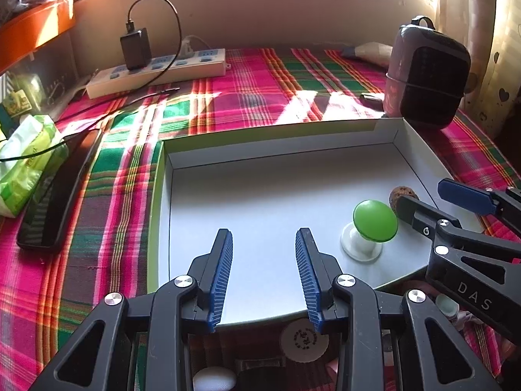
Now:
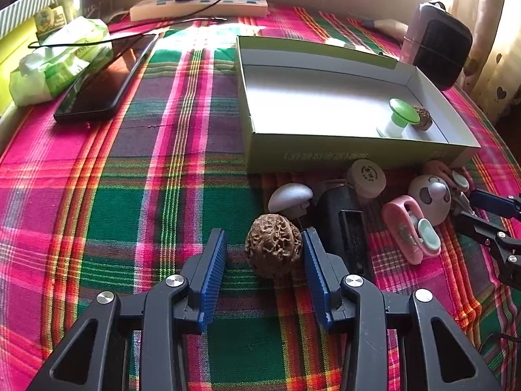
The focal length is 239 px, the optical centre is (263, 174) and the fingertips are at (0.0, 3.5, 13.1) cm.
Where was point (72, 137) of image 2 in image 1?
[33, 269]
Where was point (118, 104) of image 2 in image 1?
[62, 237]
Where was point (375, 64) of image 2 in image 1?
[348, 131]
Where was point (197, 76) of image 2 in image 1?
[131, 194]
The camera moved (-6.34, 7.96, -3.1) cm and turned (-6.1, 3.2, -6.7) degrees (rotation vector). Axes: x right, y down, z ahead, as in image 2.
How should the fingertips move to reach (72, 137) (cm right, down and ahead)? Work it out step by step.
Match in image 1: (33, 269)
Lens distortion: too large to triangulate
Depth ≈ 15.3 cm
Right of the camera ≈ -16.3 cm
Down from the camera ≈ -3.1 cm
Offset = (right, down, depth) - fingertips = (-16.3, -3.1, 15.3) - (0.0, 3.5, 13.1) = (-16.3, -6.6, 2.2) cm
If I closed now, would that point be between the fingertips? no
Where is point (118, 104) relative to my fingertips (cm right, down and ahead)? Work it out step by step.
Match in image 1: (62, 237)
Lens distortion: too large to triangulate
Depth ≈ 17.2 cm
Right of the camera ≈ -12.5 cm
Down from the camera ≈ -6.0 cm
Offset = (right, down, depth) - fingertips = (-12.5, -6.0, 17.2) - (0.0, 3.5, 13.1) = (-12.5, -9.5, 4.1) cm
If I closed now, would that point be between the fingertips? no
